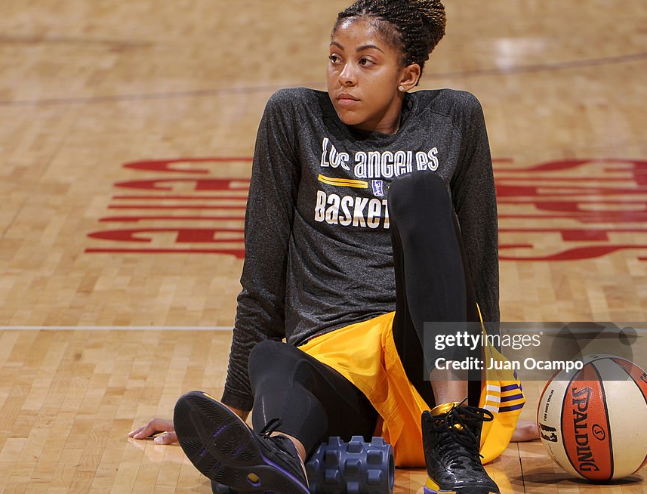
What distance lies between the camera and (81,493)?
5.49 metres

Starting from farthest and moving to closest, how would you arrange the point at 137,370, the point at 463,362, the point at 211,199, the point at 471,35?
the point at 471,35 > the point at 211,199 > the point at 137,370 > the point at 463,362

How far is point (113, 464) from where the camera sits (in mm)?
5859

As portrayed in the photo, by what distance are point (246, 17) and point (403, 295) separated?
1550 cm

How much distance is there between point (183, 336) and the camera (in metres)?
7.93

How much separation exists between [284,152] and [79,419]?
1.07m

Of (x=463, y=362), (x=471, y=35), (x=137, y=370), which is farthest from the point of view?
(x=471, y=35)

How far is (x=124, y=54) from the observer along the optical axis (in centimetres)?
1770

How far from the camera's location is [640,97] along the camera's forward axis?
50.6 feet

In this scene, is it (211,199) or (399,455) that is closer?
(399,455)

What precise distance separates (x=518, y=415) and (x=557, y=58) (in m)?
12.2

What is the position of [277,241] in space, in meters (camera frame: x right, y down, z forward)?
(-0.10, -0.01, 5.79)

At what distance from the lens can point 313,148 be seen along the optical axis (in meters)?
5.76

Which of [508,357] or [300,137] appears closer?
[300,137]

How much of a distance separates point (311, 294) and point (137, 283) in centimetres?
336

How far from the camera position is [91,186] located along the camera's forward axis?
11.7 m

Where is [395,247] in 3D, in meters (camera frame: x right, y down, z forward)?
(0.15, 0.00, 5.16)

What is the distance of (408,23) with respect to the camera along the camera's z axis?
574cm

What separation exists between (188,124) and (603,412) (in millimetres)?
8912

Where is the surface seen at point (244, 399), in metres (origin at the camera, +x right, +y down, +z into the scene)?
(-0.18, 0.35, 5.80)

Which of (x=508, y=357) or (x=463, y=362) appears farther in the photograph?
(x=508, y=357)

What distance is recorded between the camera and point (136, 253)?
980cm

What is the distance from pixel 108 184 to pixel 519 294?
10.9 ft
